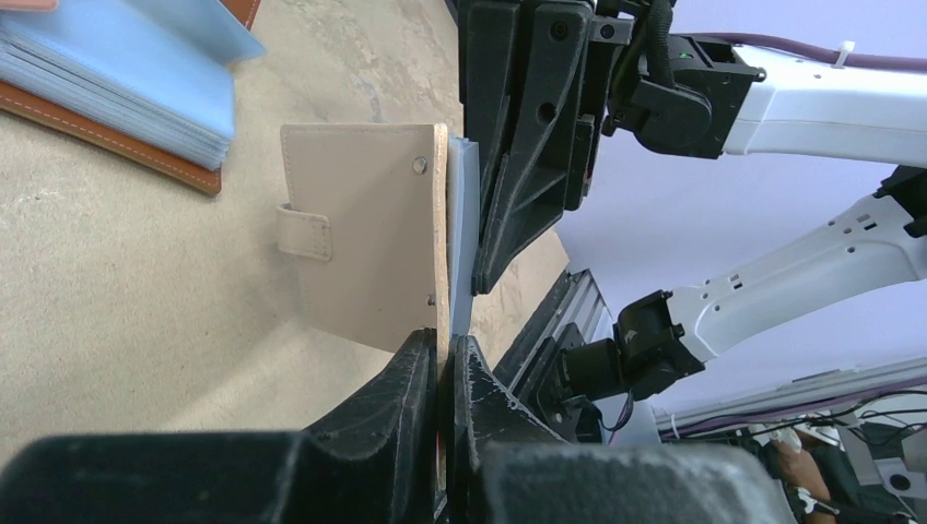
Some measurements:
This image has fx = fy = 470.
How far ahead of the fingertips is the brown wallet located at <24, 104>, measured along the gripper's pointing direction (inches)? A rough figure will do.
4
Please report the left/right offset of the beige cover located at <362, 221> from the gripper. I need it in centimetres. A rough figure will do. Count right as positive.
-3
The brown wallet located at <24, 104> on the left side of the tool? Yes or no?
yes
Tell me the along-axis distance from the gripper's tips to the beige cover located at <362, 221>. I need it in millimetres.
46
